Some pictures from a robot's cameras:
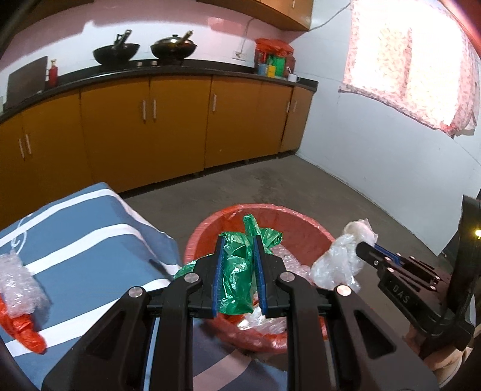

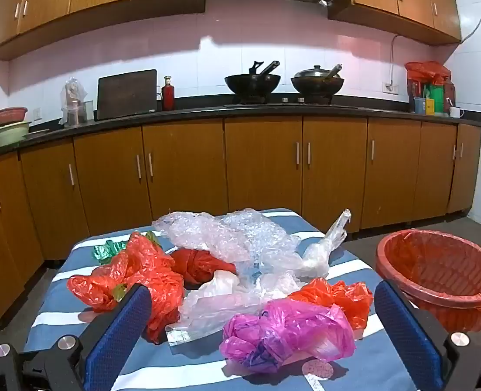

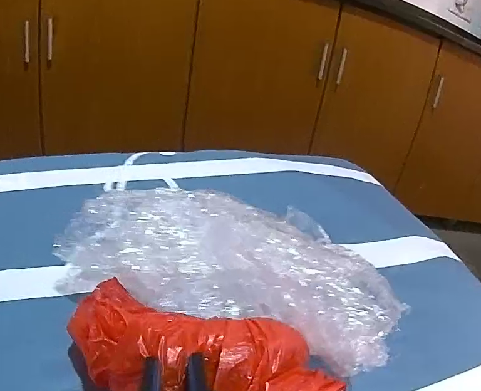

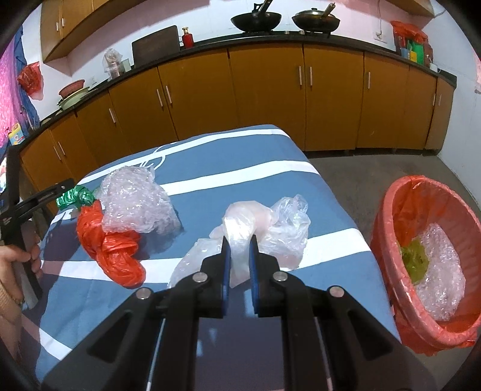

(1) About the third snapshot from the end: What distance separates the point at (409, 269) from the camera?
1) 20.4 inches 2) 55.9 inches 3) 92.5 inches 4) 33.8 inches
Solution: 1
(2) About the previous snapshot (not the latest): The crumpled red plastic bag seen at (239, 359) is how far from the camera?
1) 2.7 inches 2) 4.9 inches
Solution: 2
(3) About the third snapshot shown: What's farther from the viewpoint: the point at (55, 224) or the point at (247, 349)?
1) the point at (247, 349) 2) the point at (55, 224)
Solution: 2
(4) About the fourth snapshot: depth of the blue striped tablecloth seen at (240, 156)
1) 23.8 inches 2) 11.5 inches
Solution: 2
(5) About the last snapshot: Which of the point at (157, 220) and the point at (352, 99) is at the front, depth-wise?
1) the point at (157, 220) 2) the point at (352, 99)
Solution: 1
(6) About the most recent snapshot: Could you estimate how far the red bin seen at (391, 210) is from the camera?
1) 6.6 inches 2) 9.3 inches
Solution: 1
